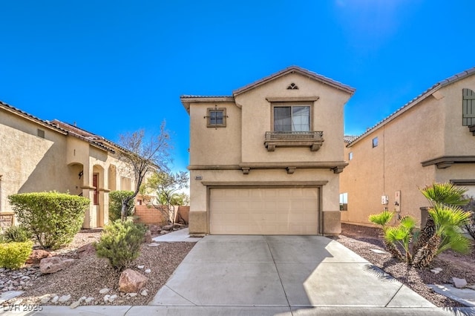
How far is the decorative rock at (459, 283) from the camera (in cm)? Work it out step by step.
Edges: (452, 280), (467, 283)
Physical span ≈ 35.9 cm
Span in the image = √((467 − 452)² + (283 − 280)²) = 15 px
Focal length ≈ 230 px
Depth = focal length × physical span / span in the image = 230 × 35.9 / 15 = 550.5 cm
